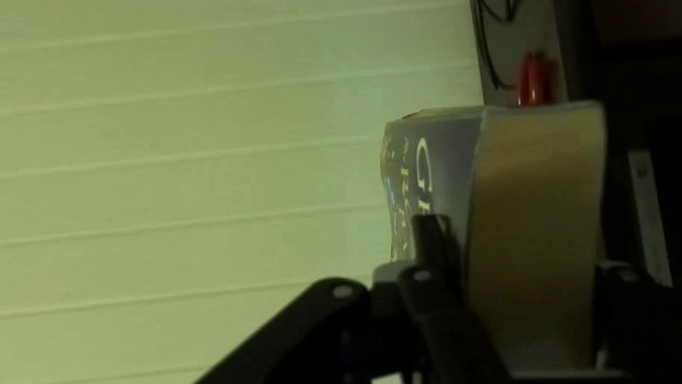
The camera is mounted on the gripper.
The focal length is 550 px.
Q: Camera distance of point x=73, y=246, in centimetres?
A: I'd estimate 65.2 cm.
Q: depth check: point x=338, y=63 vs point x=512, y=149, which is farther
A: Point x=338, y=63 is further away.
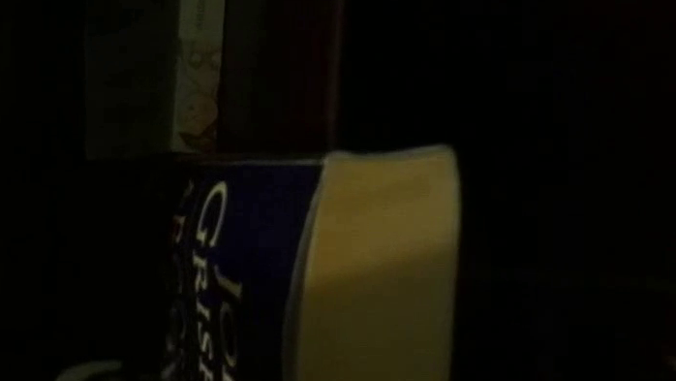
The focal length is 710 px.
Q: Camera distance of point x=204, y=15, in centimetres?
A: I'd estimate 31.7 cm.
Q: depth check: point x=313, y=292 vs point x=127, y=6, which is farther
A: Point x=127, y=6 is further away.
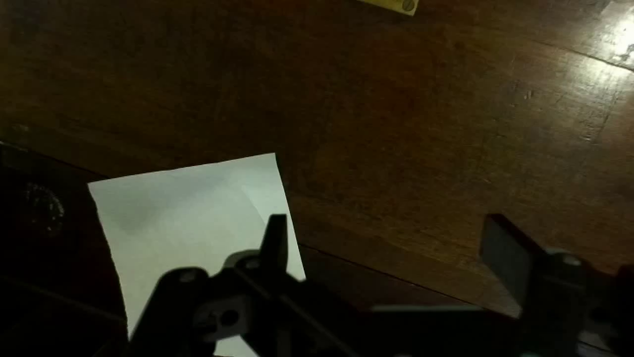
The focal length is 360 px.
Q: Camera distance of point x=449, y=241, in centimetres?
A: I'd estimate 39.2 cm.
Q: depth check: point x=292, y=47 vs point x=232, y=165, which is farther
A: Point x=232, y=165 is further away.
